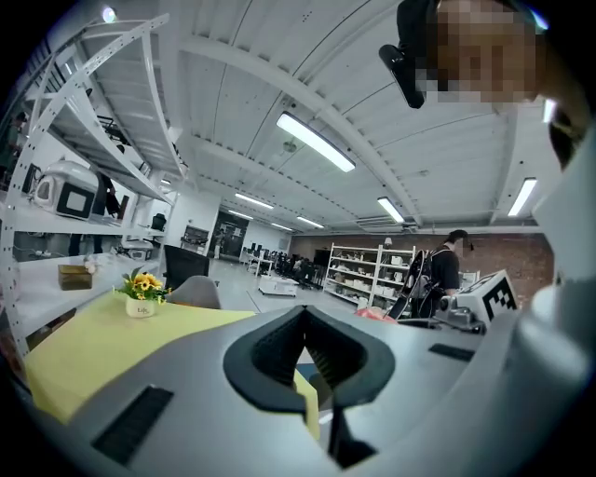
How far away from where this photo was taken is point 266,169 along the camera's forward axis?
296.0 cm

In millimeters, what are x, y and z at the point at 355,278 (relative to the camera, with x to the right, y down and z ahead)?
(1880, 1371, 4452)

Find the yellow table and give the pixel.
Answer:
(84, 345)

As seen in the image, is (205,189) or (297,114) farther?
(205,189)

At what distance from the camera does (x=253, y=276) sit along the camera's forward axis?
15.896ft

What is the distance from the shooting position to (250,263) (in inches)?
193.70

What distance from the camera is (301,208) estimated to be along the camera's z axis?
481.2cm

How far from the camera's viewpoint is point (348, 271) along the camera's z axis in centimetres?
455.5

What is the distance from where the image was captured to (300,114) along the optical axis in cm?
151.7

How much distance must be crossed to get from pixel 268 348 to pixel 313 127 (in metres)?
2.328

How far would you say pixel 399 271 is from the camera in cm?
352.1

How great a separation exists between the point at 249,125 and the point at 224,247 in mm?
4158

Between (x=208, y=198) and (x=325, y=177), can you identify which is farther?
(x=208, y=198)

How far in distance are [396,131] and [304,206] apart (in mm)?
3459

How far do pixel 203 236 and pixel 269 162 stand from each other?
138.54 inches

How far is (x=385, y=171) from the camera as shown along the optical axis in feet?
6.583

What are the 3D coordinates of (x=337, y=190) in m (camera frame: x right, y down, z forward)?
(0.951, -1.164, 3.335)
